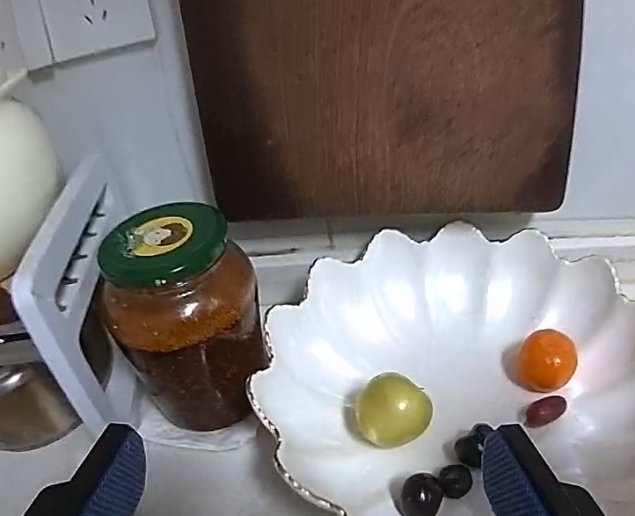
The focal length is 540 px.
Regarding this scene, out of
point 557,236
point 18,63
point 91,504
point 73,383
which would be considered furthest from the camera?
point 557,236

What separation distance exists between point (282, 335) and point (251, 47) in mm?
191

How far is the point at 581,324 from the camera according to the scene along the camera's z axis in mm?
376

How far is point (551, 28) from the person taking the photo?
31.0cm

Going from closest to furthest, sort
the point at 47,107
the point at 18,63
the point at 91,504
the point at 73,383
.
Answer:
the point at 91,504 < the point at 73,383 < the point at 18,63 < the point at 47,107

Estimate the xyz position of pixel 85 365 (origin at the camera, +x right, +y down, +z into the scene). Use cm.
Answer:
(-14.1, 6.4, 30.3)

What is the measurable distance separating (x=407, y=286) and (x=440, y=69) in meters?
0.171

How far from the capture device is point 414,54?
0.331m

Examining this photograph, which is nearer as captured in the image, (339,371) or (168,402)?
(168,402)

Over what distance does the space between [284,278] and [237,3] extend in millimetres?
233

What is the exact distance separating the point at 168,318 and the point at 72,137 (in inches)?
7.94

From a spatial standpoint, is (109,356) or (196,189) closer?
(109,356)

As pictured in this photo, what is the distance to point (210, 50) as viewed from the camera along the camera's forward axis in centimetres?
33.5

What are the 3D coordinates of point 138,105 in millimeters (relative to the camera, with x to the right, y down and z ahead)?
(-136, -118, 386)

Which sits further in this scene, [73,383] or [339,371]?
[339,371]

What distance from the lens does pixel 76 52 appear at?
355 mm

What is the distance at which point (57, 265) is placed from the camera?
0.286 metres

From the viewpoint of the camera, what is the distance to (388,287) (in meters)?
0.417

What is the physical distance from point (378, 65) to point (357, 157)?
0.069 meters

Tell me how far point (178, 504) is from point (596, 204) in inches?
15.99

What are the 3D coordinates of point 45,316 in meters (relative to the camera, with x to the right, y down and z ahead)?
(-0.145, 0.030, 0.261)

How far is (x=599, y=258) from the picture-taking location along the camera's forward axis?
0.371 metres

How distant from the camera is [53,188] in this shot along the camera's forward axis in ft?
1.117
